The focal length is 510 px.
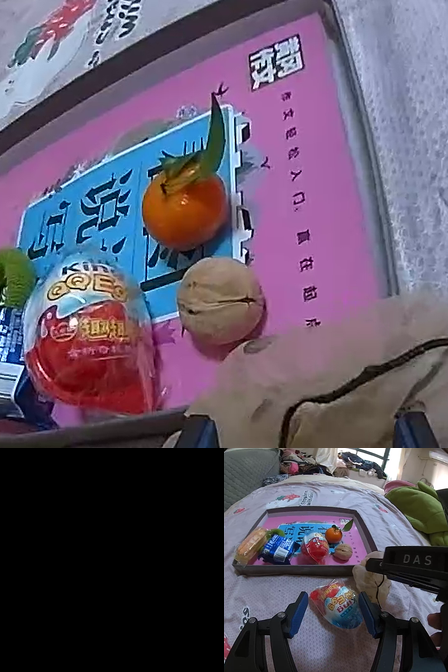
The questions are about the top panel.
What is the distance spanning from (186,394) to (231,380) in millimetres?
78

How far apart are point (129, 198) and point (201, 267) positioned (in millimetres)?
103

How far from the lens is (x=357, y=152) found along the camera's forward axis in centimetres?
20.5

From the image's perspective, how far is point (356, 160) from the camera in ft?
0.672

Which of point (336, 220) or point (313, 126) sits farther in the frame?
point (313, 126)

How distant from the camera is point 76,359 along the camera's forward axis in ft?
0.584

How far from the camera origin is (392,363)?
11.1 cm

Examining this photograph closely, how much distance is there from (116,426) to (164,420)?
0.022 m

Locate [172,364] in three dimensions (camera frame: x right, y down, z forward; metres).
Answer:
(-0.022, 0.058, 0.205)

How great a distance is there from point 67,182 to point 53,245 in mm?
46

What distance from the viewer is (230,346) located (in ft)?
0.632

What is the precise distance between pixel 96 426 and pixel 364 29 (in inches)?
8.95

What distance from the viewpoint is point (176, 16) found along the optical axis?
36.0cm

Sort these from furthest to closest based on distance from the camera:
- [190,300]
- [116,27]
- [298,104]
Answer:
[116,27]
[298,104]
[190,300]

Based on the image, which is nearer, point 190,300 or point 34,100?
point 190,300

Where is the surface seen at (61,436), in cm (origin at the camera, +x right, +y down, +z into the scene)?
(-7.0, 8.4, 19.0)

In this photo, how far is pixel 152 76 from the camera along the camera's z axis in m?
0.314

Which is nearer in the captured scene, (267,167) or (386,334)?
(386,334)

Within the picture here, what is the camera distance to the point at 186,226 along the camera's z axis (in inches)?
8.37

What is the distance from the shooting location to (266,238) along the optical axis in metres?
0.211

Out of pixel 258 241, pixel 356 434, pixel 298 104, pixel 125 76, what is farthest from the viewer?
pixel 125 76

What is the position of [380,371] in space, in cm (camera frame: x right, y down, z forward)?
(3.6, 3.4, 11.0)

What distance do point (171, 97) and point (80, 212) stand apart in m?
0.086
